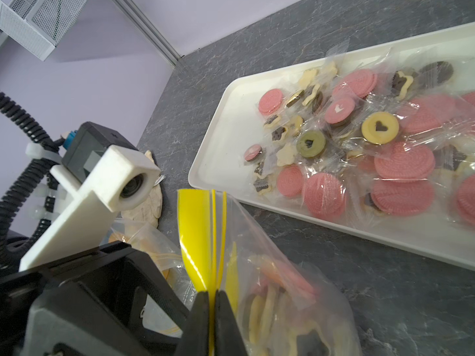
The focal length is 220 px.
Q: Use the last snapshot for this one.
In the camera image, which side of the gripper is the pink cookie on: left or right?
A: Right.
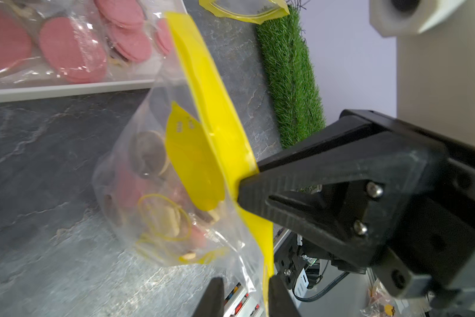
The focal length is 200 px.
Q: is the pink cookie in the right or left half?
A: Left.
